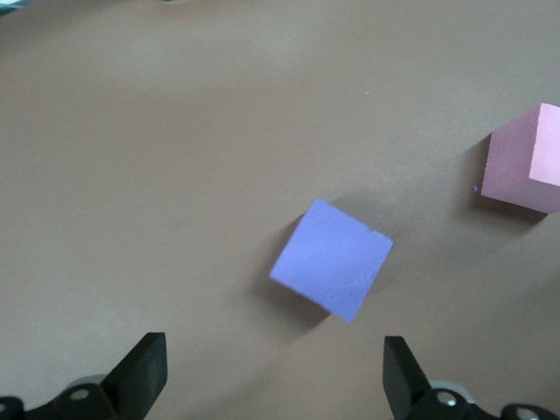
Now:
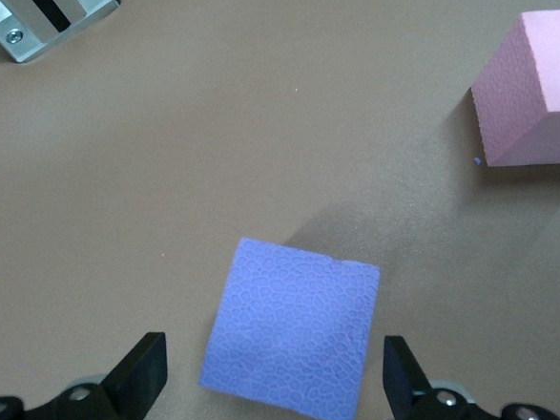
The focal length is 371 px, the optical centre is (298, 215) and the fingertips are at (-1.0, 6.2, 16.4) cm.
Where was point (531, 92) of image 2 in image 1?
[525, 159]
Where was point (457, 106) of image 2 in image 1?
[477, 144]
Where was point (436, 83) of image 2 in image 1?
[468, 121]
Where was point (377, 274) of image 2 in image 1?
[390, 245]
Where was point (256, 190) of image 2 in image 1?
[318, 160]
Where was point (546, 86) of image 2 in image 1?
[535, 160]
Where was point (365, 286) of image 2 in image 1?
[381, 250]
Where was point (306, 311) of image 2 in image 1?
[343, 253]
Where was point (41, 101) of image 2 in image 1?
[175, 39]
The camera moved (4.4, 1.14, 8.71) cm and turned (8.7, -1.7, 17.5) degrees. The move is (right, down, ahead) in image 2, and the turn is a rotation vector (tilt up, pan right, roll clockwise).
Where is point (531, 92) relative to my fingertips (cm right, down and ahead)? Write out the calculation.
Same point in image 1: (525, 159)
Lens distortion: small
With the camera's turn undone = (525, 159) rotated by (-8.7, 1.7, -17.5) degrees = (515, 148)
Parallax in y = 148 − 92 = 56 px
Pixels from centre = 148 − 215 = -67 px
Depth = (focal length × move down − pixels from centre × move ahead) ÷ parallax = (371 × 1.14 − (-67) × 8.71) ÷ 56 = (422.94 − (-583.57)) ÷ 56 = 1006.51 ÷ 56 = 18.0 cm
Right of the camera = (x − centre x) × depth ÷ focal length = (531 − 298) × 18.0 ÷ 371 = 11.3 cm
Down from the camera = (y − centre y) × depth ÷ focal length = (92 − 215) × 18.0 ÷ 371 = -6.0 cm
From the fingertips = (right, down, depth) − fingertips = (11.3, -6.0, 18.0) − (-1.0, 6.2, 16.4) = (12.3, -12.2, 1.6) cm
Would the fingertips close on that exact spot? no
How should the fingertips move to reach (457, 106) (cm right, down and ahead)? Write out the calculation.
Same point in image 1: (477, 144)
Lens distortion: small
With the camera's turn undone = (477, 144) rotated by (-8.7, 1.7, -17.5) degrees = (464, 149)
Parallax in y = 149 − 106 = 43 px
Pixels from centre = 149 − 215 = -66 px
Depth = (focal length × move down − pixels from centre × move ahead) ÷ parallax = (371 × 1.14 − (-66) × 8.71) ÷ 43 = (422.94 − (-574.86)) ÷ 43 = 997.8 ÷ 43 = 23.2 cm
Right of the camera = (x − centre x) × depth ÷ focal length = (457 − 298) × 23.2 ÷ 371 = 9.9 cm
Down from the camera = (y − centre y) × depth ÷ focal length = (106 − 215) × 23.2 ÷ 371 = -6.8 cm
From the fingertips = (right, down, depth) − fingertips = (9.9, -6.8, 23.2) − (-1.0, 6.2, 16.4) = (10.9, -13.0, 6.8) cm
Would the fingertips close on that exact spot? no
